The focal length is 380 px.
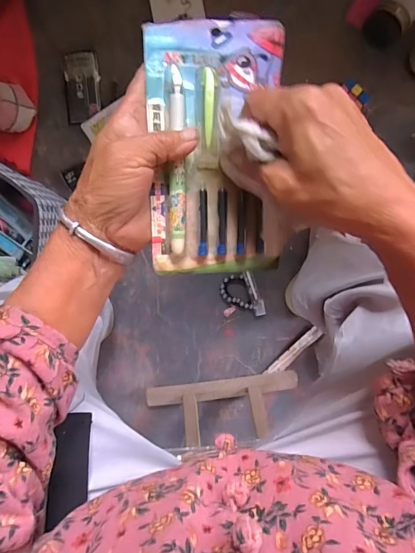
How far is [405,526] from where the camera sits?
20.3 cm

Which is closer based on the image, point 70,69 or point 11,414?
point 11,414

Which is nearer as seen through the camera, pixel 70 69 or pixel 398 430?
pixel 398 430

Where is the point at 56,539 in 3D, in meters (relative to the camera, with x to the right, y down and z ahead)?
(-0.084, 0.147, 0.210)

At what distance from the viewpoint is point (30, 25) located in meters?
0.676

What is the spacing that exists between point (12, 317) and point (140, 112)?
156 mm

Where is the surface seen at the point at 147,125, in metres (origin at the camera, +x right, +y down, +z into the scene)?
(-0.040, -0.102, 0.254)

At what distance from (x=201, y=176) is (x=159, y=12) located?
59.3 centimetres

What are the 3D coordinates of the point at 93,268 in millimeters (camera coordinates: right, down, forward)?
(-75, -5, 249)

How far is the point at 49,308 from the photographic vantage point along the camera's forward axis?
0.785 feet

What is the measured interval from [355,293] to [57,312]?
29.3 cm

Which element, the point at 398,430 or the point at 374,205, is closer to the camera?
the point at 374,205

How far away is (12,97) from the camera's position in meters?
0.646

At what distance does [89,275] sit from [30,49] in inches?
25.86

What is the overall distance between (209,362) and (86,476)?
0.443 meters

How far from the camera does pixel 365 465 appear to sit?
30.7 cm

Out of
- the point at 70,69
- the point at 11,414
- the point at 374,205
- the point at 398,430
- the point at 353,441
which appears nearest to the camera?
the point at 374,205

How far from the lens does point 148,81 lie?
0.252 metres

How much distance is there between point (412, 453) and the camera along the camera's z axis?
23.6cm

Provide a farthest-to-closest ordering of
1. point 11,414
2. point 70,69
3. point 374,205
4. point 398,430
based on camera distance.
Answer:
point 70,69
point 398,430
point 11,414
point 374,205

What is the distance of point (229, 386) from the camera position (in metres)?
0.712

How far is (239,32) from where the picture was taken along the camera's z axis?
0.862ft

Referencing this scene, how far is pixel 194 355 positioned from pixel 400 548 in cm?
55.0
